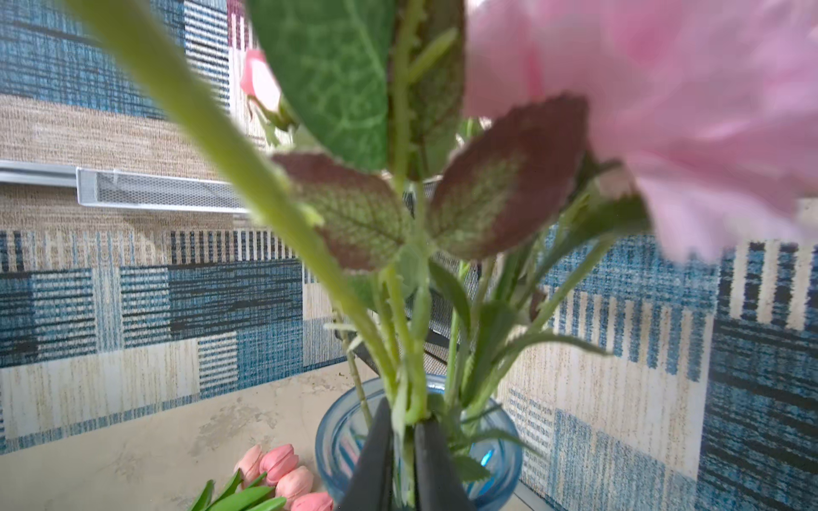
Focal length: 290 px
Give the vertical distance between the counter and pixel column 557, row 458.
0.043m
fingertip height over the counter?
0.260m
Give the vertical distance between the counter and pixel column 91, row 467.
0.000m
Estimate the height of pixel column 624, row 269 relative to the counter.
0.276m
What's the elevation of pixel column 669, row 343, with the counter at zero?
0.214m
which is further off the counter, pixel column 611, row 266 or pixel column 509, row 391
Pixel column 611, row 266
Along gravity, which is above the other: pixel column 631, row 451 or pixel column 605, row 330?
Pixel column 605, row 330
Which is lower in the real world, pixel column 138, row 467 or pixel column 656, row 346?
Pixel column 138, row 467
